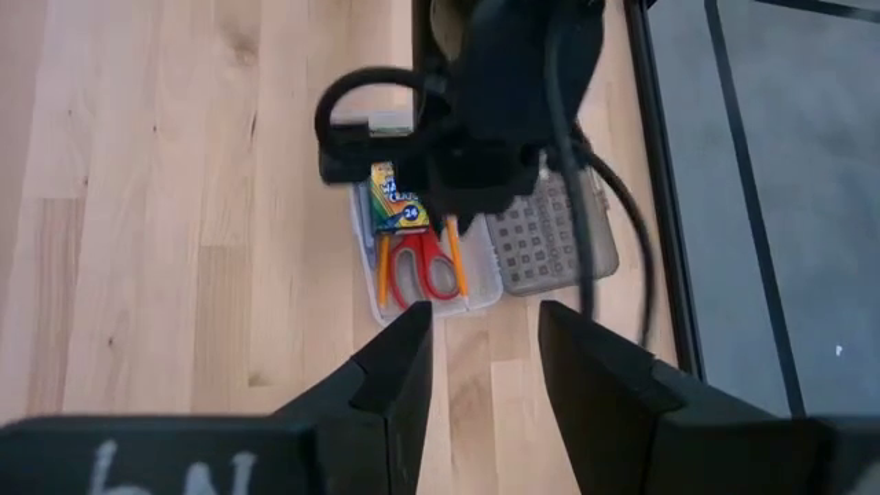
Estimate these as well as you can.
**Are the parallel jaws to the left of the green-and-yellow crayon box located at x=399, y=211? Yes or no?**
no

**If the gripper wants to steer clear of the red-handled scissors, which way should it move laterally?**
right

